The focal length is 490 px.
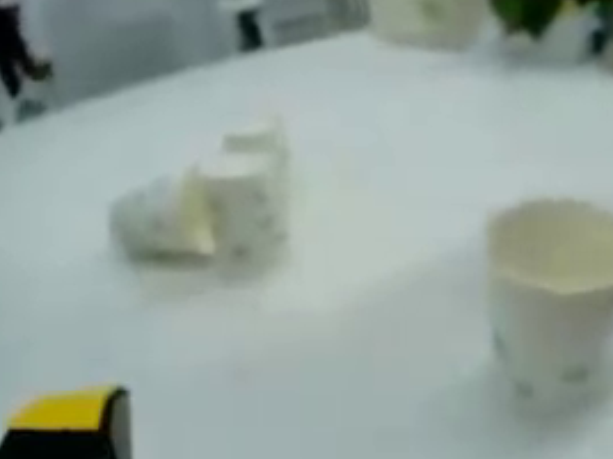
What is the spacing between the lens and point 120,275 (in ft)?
1.295

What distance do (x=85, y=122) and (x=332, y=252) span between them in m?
0.689

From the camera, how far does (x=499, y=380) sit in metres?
0.244

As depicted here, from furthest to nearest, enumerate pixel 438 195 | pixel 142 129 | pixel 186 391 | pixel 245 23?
1. pixel 245 23
2. pixel 142 129
3. pixel 438 195
4. pixel 186 391

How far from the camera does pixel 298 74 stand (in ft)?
2.986

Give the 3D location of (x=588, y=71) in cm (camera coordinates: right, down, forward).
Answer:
(49.1, -27.4, 72.0)

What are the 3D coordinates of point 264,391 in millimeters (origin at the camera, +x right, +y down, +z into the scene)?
(-26, 93, 269)

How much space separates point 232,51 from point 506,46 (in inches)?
26.38

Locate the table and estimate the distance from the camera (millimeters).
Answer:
(337,377), 270 millimeters

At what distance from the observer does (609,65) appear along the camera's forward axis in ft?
2.402

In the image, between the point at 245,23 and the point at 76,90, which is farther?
the point at 245,23

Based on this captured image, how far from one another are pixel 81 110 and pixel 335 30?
7.590ft

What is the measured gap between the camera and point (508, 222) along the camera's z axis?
0.683 feet

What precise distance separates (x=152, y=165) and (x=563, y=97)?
0.582m

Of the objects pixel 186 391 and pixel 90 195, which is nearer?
pixel 186 391

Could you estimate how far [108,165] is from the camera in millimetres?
629

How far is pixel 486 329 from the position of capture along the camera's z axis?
0.280 m

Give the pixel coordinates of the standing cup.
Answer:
(561, 288)

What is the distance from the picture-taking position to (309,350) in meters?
0.293
